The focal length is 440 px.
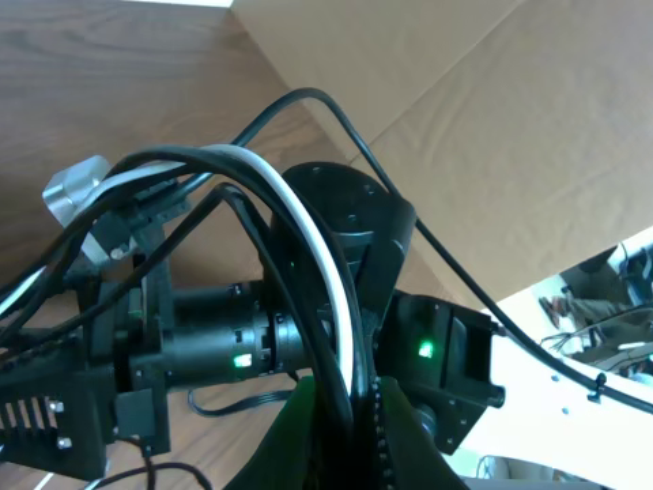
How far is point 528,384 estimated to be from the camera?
0.801 ft

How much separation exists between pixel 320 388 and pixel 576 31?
0.772m

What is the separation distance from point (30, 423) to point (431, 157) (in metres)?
0.768

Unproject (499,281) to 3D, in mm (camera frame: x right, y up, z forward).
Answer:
(346, -72, 860)

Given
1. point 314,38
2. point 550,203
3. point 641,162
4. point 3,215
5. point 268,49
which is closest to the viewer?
point 3,215

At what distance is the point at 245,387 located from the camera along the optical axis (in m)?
0.534

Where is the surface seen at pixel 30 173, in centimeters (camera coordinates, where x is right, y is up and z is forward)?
(-32.3, 7.8, 49.7)

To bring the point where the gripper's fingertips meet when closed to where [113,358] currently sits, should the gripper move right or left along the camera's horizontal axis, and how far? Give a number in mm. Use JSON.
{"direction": "left", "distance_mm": 96}

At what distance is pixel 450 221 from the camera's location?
870 millimetres

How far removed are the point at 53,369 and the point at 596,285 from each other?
10.043 feet

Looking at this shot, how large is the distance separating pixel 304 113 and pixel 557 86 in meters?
0.476

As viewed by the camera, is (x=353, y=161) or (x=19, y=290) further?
(x=353, y=161)

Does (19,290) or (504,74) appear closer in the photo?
(19,290)

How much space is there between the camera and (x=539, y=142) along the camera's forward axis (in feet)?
2.418

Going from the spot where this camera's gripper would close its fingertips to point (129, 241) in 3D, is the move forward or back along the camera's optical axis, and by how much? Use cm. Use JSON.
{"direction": "forward", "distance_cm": 10.8}

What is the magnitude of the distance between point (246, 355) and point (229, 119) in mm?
600

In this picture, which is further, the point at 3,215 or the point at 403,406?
the point at 3,215

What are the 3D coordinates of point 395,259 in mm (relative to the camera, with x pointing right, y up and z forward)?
(33, -7, 208)

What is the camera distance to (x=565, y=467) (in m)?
0.248

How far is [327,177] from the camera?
230 millimetres

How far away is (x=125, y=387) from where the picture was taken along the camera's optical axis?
8.00 inches

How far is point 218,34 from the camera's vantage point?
2.832ft

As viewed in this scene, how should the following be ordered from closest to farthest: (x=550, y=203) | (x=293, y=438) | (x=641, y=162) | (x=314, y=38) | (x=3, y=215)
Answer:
(x=293, y=438), (x=3, y=215), (x=641, y=162), (x=550, y=203), (x=314, y=38)

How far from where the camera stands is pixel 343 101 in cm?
89.5

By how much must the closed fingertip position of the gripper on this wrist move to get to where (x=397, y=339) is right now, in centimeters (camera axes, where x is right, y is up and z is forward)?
(3.7, -2.0, 15.5)

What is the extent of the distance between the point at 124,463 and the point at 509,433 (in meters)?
0.353

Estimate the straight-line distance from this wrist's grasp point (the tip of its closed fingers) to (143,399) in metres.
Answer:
0.143
